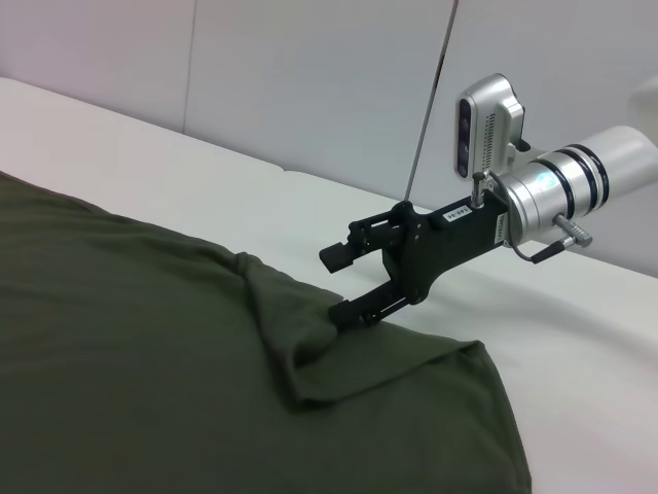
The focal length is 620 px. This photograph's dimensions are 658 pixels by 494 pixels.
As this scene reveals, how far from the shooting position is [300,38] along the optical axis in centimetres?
83.6

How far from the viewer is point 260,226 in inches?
26.41

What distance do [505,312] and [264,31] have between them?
505mm

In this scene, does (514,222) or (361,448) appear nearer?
(361,448)

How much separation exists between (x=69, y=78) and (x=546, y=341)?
0.806 metres

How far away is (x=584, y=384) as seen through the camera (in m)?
0.495

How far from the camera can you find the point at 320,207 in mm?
768

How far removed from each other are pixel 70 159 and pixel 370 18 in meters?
0.408

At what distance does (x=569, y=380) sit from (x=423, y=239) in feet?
0.537

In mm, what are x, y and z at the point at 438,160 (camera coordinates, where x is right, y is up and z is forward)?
(153, 119, 825)

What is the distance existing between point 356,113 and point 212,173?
208 mm

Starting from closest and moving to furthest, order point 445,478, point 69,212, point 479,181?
point 445,478, point 479,181, point 69,212

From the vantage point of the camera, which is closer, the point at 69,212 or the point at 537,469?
the point at 537,469

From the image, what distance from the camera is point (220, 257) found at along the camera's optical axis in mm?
556

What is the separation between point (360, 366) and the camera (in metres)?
0.447

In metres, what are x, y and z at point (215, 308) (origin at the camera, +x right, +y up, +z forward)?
(-0.084, -0.045, 0.492)

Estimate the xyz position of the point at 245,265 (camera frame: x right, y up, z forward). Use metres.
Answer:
(-0.068, -0.013, 0.551)

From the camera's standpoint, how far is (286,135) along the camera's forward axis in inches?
35.02

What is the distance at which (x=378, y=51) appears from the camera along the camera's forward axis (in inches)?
31.76

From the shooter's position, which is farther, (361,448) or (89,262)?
(89,262)

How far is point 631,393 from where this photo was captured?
1.621ft

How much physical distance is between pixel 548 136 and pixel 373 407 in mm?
494

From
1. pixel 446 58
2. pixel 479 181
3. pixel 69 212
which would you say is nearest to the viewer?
pixel 479 181
